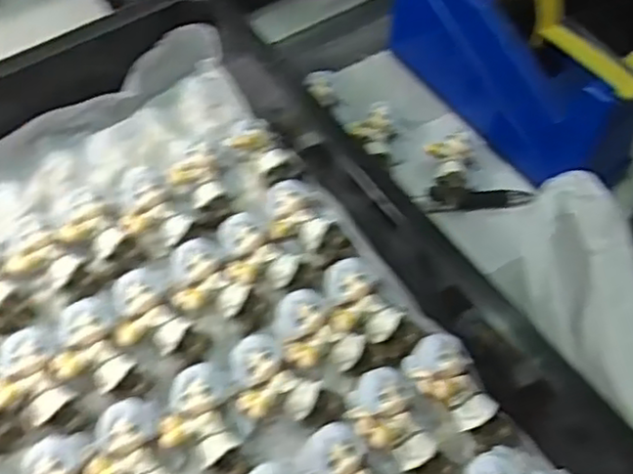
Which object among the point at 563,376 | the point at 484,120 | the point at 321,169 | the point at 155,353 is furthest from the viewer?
the point at 484,120

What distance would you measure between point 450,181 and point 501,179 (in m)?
0.049

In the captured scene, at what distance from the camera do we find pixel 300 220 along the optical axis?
41.8cm

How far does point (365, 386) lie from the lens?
0.358 meters

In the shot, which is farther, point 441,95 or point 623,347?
point 441,95

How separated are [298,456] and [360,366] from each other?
0.186 feet

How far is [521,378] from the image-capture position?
34.2cm

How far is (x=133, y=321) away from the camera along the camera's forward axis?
15.30 inches

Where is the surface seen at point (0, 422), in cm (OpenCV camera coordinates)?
(-15.9, 9.4, 36.1)

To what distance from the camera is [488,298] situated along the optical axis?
1.135 ft

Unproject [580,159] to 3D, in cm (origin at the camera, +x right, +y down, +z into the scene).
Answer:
(16.5, -4.8, 42.8)

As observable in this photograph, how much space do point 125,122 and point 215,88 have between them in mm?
66

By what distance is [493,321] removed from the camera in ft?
1.129

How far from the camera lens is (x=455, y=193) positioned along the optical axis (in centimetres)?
46.2

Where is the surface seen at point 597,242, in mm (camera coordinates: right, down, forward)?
(145, 3, 356)

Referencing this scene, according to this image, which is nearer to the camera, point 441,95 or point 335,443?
point 335,443

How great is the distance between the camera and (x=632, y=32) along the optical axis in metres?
0.527

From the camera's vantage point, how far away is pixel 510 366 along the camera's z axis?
13.70 inches

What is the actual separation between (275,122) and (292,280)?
119 mm

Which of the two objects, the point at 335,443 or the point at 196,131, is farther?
the point at 196,131

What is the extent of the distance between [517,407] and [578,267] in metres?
0.079

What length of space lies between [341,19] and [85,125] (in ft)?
0.756

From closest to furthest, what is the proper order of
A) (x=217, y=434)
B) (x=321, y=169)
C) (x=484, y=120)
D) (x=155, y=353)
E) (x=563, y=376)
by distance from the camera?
(x=563, y=376), (x=217, y=434), (x=155, y=353), (x=321, y=169), (x=484, y=120)
